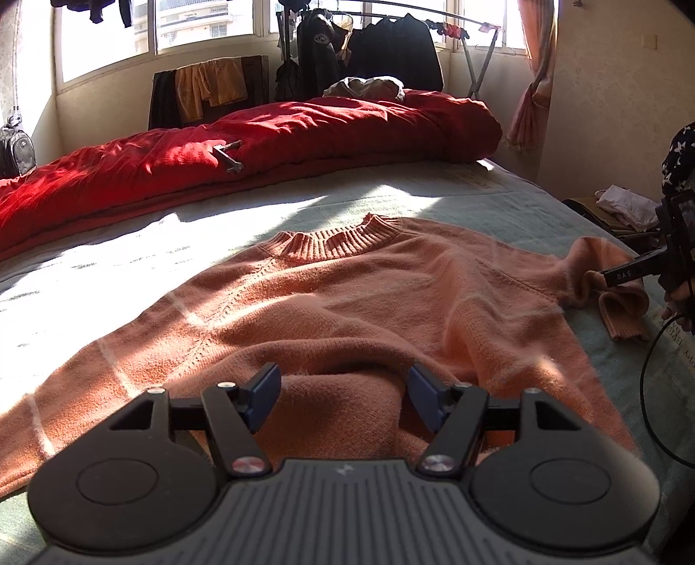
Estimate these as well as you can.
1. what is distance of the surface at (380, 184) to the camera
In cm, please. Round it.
Close to 64 centimetres.
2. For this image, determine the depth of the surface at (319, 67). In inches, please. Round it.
Somewhere near 47 inches.
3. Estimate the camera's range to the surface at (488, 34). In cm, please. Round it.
Close to 156 centimetres.
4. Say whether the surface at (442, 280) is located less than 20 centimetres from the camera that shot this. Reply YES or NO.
NO
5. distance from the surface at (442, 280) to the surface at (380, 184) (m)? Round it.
Around 0.36 metres.
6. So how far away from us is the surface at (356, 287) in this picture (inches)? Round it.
14 inches from the camera.
